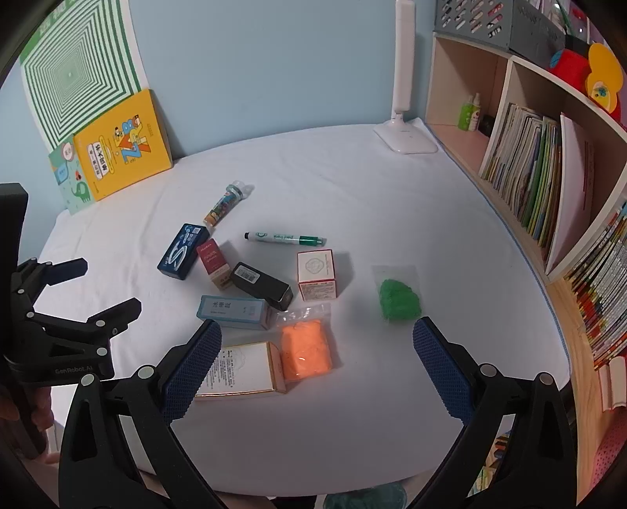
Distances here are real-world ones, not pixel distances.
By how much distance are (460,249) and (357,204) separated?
0.553 feet

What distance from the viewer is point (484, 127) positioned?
1.658 ft

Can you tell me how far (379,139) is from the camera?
0.478m

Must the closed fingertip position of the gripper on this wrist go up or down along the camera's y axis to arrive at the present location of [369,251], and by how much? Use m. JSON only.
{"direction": "up", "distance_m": 0.041}

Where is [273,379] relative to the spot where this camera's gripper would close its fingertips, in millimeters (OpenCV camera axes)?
(-38, 67, 50)

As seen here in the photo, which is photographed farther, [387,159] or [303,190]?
[387,159]

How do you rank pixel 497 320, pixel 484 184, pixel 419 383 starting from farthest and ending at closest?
pixel 484 184
pixel 497 320
pixel 419 383

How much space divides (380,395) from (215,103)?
0.630 m

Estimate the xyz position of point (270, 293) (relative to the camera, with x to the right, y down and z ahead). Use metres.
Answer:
(-0.051, 0.040, 0.253)

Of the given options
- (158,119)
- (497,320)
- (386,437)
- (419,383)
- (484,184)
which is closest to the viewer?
(386,437)

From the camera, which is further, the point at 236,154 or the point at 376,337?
the point at 236,154

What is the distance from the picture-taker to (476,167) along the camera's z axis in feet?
1.357

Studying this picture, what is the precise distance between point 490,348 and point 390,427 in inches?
5.71

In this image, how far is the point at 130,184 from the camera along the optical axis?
19.34 inches

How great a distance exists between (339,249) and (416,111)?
48.9cm

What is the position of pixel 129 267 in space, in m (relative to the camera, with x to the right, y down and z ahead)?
(-0.328, 0.020, 0.324)

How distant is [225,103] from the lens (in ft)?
1.483

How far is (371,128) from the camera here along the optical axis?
515 millimetres

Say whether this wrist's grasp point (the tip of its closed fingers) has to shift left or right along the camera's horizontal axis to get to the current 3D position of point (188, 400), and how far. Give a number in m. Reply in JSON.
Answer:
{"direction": "left", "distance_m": 0.049}

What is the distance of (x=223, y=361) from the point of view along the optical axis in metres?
0.189

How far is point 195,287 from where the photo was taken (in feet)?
0.961

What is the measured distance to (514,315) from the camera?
0.742ft

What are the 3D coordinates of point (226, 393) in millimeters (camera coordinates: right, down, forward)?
(-78, 119, 171)

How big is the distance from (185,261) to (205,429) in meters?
0.221

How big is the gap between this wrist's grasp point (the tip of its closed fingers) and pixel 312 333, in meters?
0.112

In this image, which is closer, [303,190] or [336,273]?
[336,273]

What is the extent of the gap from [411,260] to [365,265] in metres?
0.060
